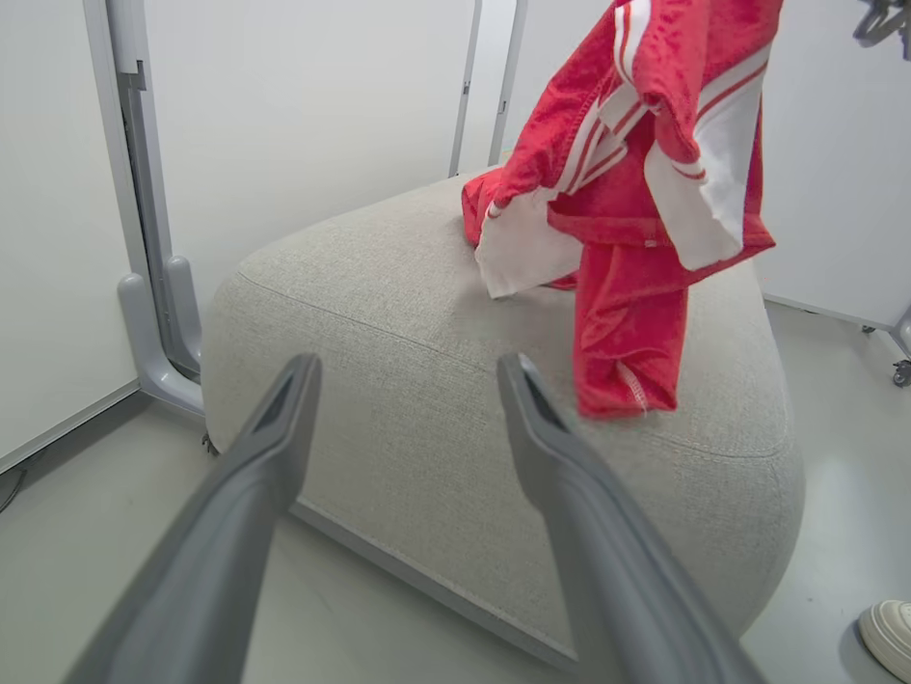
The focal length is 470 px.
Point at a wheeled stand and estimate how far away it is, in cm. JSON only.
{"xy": [907, 348], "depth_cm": 113.2}
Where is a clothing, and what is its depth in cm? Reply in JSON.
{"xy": [637, 193], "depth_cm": 28.7}
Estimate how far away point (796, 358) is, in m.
1.15
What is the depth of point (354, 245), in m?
0.49
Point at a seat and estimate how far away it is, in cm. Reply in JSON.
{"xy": [407, 318], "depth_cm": 39.8}
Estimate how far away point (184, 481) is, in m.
0.64
